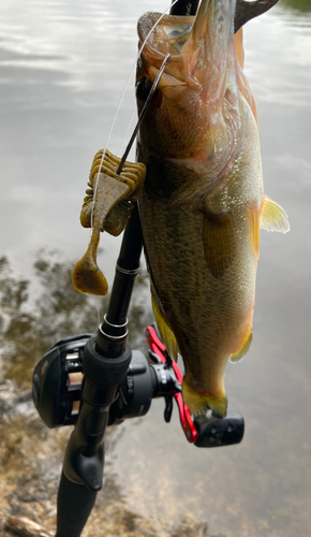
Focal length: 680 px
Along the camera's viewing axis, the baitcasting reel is 35.5 centimetres out.
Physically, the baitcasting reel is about 11.3 centimetres in length.
